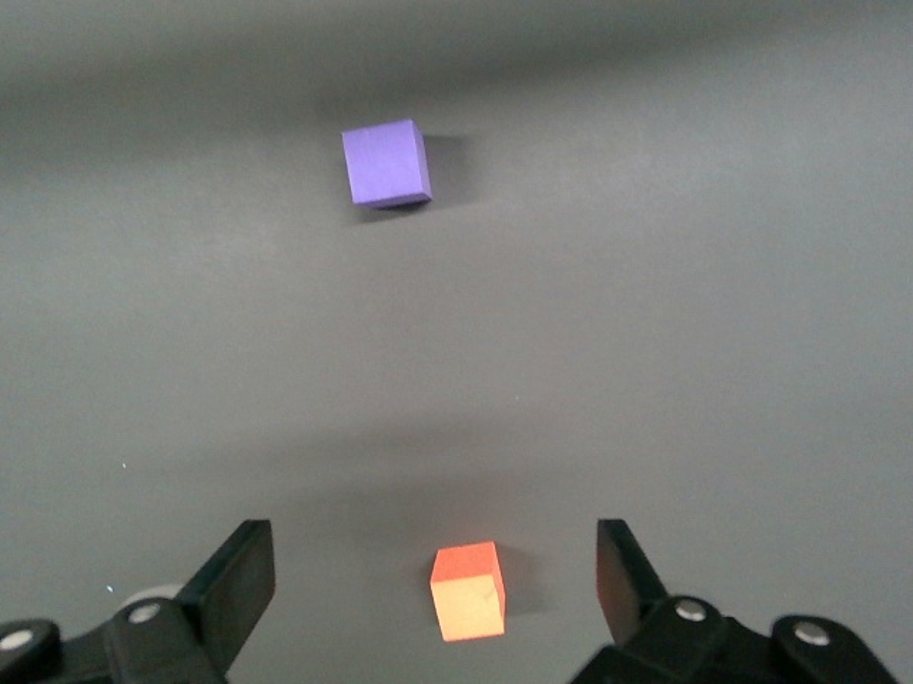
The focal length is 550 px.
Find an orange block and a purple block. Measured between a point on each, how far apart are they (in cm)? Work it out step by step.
Orange block: at (470, 592), depth ~ 51.6 cm
Purple block: at (384, 161), depth ~ 46.4 cm
Offset across the image ~ 39.4 cm
Depth offset = 51.6 - 46.4 = 5.2 cm
Straight-line distance = sqrt(offset across the image**2 + depth offset**2) = sqrt(39.4**2 + 5.2**2) = 39.7 cm
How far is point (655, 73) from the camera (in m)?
0.486
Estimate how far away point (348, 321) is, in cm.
54.9
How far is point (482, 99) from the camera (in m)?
0.503
